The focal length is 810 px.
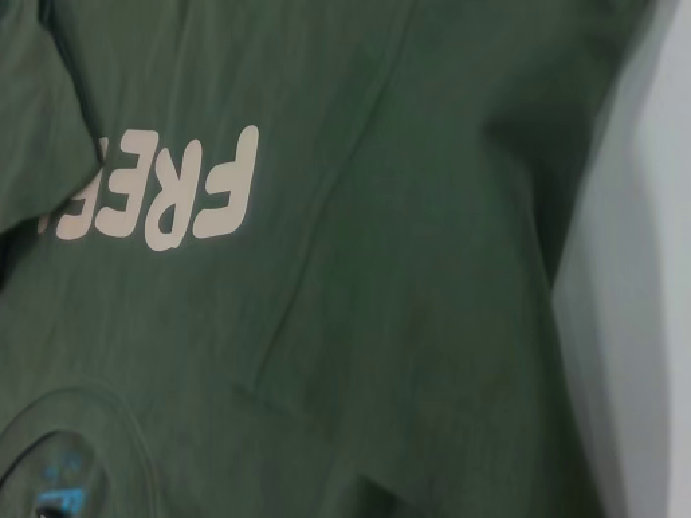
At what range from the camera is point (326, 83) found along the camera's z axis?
0.309 m

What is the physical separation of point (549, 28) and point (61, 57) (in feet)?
1.044

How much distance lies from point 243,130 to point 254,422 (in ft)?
0.400

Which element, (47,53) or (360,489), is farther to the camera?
(47,53)

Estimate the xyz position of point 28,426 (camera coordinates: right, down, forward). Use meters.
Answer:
(-0.153, 0.081, 0.395)

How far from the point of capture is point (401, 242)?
0.856ft

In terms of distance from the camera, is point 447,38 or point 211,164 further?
point 211,164

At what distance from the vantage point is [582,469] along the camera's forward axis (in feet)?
0.689

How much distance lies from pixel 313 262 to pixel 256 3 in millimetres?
130

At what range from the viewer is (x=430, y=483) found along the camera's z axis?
23.2 cm

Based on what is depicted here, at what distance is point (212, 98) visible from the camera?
1.179ft

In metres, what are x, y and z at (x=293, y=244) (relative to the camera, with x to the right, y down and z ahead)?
(-0.019, -0.005, 0.300)

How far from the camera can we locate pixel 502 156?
232 millimetres

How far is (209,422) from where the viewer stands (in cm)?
30.6

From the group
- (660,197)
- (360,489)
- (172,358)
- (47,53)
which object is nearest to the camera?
(660,197)

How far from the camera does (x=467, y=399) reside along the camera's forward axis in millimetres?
230

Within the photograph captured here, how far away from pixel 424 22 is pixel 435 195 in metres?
0.068
